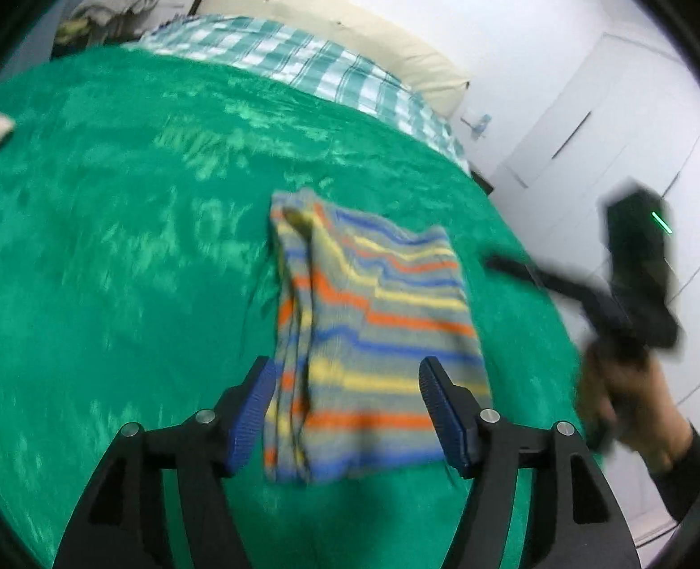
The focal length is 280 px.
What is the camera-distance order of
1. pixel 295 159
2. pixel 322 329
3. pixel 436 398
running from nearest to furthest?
pixel 436 398 → pixel 322 329 → pixel 295 159

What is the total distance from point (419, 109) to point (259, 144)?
3.721 feet

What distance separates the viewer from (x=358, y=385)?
20.0 centimetres

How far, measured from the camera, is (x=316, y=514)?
128mm

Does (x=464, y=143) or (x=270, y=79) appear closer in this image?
(x=270, y=79)

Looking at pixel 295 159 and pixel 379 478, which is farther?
pixel 295 159

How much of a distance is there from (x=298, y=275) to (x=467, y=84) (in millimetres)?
1719

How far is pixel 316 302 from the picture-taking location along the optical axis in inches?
8.44

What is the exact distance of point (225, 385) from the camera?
0.509 ft

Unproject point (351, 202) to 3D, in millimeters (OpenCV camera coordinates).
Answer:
(3, -113, 369)

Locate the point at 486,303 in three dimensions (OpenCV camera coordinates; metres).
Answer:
(0.210, 0.029, 0.388)

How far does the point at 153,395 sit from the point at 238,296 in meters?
0.099

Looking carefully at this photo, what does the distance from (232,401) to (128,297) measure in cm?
13.5

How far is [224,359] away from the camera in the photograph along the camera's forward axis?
0.165 meters

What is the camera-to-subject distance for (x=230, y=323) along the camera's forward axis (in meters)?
0.182

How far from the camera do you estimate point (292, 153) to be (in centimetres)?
38.0

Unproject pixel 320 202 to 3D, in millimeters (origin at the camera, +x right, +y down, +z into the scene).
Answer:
(-35, -98, 320)

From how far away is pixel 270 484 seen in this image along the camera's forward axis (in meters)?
0.129

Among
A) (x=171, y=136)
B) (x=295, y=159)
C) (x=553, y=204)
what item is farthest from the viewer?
(x=553, y=204)

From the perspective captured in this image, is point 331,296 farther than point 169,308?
Yes

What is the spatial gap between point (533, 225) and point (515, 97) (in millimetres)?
912

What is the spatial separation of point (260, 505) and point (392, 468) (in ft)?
0.329

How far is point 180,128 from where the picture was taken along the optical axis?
287 millimetres
